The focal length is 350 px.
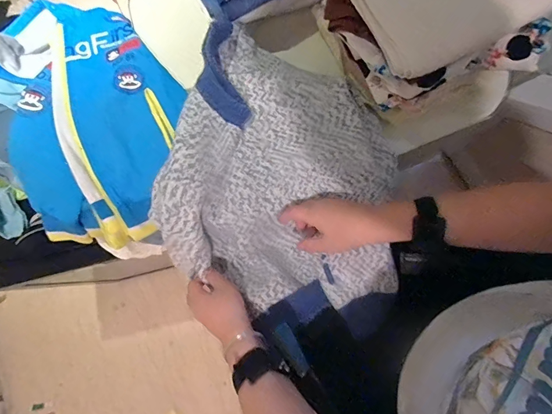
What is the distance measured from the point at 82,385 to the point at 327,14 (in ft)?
3.97

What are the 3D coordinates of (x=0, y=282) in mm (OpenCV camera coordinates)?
(-521, 143, 678)

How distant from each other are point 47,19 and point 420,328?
799 millimetres

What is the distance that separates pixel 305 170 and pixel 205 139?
0.15m

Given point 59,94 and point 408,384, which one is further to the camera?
point 59,94

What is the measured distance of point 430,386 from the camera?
41.9cm

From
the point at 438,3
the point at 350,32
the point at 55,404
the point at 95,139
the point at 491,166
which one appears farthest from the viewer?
the point at 55,404

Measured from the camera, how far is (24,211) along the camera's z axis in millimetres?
630

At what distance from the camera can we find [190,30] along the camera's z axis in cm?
66.8

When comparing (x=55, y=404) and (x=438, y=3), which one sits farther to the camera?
(x=55, y=404)

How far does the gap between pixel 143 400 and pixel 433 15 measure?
119.4cm

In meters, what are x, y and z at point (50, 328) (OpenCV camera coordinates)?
(-0.687, 0.371, 1.090)

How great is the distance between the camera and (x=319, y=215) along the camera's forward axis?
469 mm

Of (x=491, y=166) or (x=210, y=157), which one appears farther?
(x=491, y=166)

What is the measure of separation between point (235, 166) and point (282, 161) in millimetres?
72

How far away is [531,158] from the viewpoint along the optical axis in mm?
741

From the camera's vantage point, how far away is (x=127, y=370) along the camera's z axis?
3.532ft

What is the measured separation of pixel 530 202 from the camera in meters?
0.37

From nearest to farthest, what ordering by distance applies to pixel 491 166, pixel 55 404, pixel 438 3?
pixel 438 3
pixel 491 166
pixel 55 404

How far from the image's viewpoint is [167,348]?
1.06 metres

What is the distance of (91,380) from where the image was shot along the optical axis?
3.555 feet

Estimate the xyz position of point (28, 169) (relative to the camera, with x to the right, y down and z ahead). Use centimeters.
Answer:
(-38.6, -5.9, 55.3)

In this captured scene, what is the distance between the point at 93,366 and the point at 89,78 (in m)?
0.91
